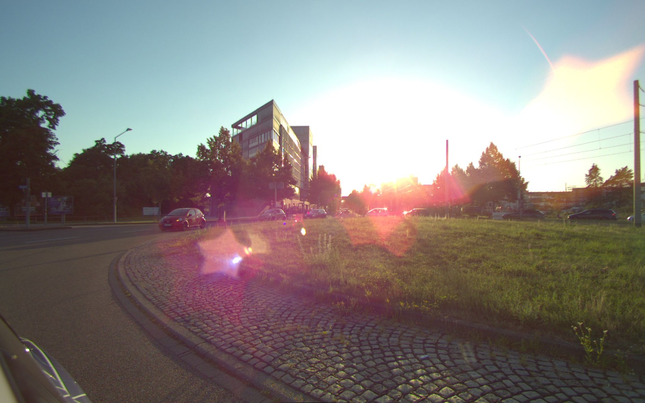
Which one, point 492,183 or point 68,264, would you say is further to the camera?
point 492,183

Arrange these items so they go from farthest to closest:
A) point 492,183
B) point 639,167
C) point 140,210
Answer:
point 140,210, point 492,183, point 639,167

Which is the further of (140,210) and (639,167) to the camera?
(140,210)

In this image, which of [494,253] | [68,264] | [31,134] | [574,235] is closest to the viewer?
[494,253]

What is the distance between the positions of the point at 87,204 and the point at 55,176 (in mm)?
5855

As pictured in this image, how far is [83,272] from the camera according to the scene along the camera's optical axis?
7.70 metres

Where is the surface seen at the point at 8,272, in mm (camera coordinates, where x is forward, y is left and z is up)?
(7762, 7157, -1626)

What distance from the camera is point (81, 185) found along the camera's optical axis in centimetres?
4984

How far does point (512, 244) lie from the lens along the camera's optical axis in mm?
9183

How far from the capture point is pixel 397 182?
2247 inches

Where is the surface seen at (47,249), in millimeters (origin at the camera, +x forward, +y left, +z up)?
(12548, 10097, -1793)

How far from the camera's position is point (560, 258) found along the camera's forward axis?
23.9ft

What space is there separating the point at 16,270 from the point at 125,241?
23.6 ft

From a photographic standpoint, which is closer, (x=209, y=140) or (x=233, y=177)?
(x=233, y=177)

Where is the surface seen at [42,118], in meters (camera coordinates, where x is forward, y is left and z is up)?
(41.12, 33.68, 9.84)

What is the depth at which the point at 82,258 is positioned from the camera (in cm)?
997

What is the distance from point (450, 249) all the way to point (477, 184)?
2686 inches

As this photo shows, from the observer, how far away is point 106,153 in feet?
228

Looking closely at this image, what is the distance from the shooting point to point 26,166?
38336mm

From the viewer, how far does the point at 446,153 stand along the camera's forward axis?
3664 cm

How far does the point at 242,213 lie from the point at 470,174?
4947 centimetres

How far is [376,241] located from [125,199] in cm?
6426

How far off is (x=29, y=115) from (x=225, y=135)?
26278mm
